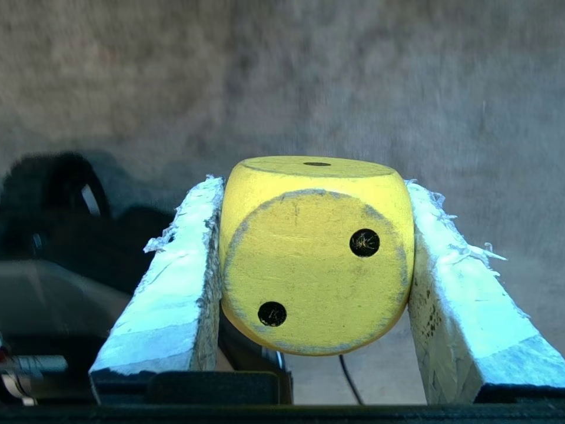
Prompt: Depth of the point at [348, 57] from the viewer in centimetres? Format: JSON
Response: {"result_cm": 44.0}

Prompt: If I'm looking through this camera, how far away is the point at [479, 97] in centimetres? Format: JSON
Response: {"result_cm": 45.9}

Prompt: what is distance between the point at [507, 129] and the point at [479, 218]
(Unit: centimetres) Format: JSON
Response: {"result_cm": 13.7}

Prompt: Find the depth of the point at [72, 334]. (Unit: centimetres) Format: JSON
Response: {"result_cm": 36.2}

